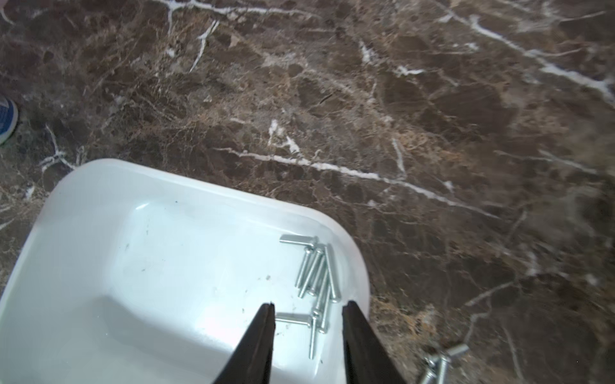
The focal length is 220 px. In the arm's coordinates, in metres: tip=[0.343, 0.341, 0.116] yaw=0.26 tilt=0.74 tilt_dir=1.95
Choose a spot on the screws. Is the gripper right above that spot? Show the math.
Screws: pixel (316, 276)
Where the gripper would land: (318, 286)
Error right in the picture ≈ -0.002 m
Error up in the picture ≈ 0.008 m
Picture right, in the arm's axes = (cos(yaw), sin(yaw)) = (cos(0.26), sin(0.26)) = (0.966, 0.257)
Picture up, in the arm's axes = (-sin(yaw), cos(yaw)) = (-0.257, 0.966)
Move = error right * picture right + error up * picture up = -0.002 * (0.966, 0.257) + 0.008 * (-0.257, 0.966) = (-0.004, 0.007) m
New position = tip + move = (0.343, 0.341) + (-0.004, 0.007) = (0.339, 0.348) m
Distance to move = sqrt((-0.004)^2 + 0.007^2) = 0.008 m
Lined up (within 0.02 m)? 0.008 < 0.02, so yes
